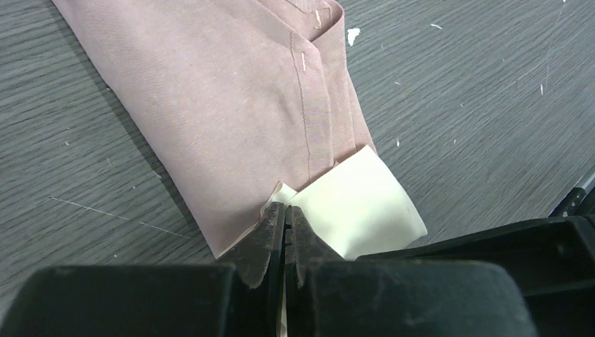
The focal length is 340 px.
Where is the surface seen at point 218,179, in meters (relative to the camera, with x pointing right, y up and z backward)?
(-0.032, -0.004, -0.138)

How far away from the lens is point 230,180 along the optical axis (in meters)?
0.140

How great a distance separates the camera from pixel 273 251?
9.0 cm

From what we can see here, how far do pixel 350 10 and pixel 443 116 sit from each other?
8.7cm

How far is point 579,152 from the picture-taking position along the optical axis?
0.983ft

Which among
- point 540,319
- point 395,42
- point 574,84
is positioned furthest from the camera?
point 574,84

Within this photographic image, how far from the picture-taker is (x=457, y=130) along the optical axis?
216 mm

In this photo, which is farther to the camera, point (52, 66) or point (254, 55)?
point (254, 55)

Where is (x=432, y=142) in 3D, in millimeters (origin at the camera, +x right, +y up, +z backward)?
(80, 15, -205)

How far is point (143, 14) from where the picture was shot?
0.399 feet

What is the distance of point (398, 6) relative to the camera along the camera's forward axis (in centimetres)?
18.9

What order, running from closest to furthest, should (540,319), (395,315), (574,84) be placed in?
(395,315)
(540,319)
(574,84)

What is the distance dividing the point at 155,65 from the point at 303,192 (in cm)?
7.9

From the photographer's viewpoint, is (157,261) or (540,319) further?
(157,261)

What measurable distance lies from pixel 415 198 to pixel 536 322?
96 mm

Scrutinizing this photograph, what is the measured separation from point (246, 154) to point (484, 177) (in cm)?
17.2

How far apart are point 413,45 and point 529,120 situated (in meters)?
0.129

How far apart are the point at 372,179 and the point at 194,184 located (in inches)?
3.31

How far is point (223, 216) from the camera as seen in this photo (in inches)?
5.51

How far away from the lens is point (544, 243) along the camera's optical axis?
0.398 ft

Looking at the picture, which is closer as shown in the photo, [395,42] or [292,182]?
[292,182]

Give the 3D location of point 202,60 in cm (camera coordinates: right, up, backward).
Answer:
(-3.7, 4.2, -13.3)

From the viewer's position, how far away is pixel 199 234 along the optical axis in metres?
0.138
